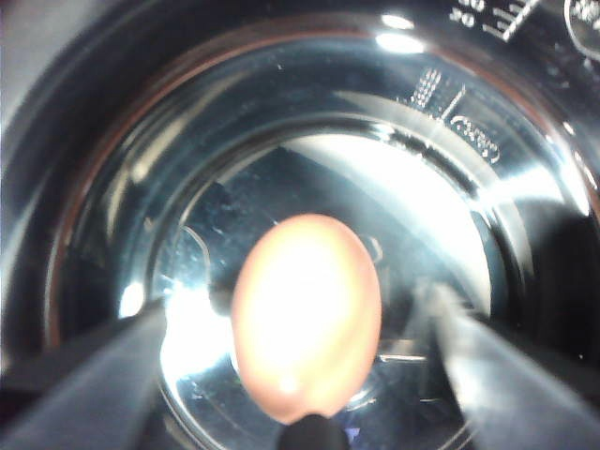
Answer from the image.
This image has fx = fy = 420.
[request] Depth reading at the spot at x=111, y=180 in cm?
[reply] Somewhere near 13.3 cm.
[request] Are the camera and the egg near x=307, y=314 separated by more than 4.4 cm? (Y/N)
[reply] Y
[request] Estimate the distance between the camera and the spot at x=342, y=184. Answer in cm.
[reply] About 16.9 cm.
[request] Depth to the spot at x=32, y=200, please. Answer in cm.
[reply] 11.2 cm.
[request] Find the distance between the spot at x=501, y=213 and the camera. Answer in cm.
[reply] The camera is 15.6 cm from the spot at x=501, y=213.
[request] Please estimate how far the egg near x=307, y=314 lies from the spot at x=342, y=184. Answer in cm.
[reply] Just about 7.9 cm.
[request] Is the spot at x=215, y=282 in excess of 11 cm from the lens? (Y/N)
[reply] Y
